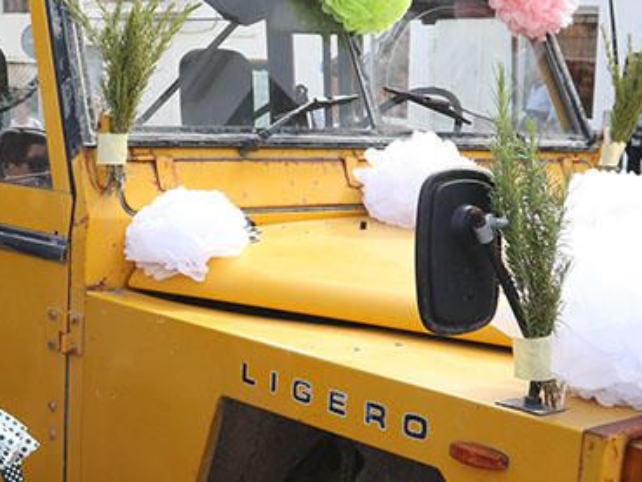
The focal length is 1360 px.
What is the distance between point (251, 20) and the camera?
358cm

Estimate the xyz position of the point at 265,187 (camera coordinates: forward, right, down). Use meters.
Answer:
(3.43, -0.14, -0.14)

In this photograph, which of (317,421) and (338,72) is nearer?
(317,421)

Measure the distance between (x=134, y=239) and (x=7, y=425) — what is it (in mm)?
1069

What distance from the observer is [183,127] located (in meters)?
3.38

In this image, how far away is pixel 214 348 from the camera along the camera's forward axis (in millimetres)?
2696

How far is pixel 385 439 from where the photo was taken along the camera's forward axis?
7.60ft

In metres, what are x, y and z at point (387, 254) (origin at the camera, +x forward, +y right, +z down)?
(3.10, 0.15, 0.03)

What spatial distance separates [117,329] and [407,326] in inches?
27.4

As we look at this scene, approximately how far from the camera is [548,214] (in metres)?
2.02

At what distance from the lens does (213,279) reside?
2932mm

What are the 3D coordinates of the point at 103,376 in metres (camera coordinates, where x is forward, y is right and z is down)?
(3.01, -0.49, 0.30)

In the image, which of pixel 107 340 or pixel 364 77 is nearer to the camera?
pixel 107 340

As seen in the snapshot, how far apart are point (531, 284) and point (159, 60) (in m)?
1.40

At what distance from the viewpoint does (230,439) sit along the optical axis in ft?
9.22

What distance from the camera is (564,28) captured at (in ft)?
13.6

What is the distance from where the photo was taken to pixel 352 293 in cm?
273

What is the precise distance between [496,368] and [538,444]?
0.36 m

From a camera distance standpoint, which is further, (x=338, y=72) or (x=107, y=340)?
(x=338, y=72)

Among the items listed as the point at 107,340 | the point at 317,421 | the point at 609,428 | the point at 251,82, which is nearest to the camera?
the point at 609,428

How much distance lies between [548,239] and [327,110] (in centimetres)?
171

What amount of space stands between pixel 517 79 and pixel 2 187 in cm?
159

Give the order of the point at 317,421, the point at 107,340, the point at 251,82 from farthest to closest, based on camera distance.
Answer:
the point at 251,82 → the point at 107,340 → the point at 317,421
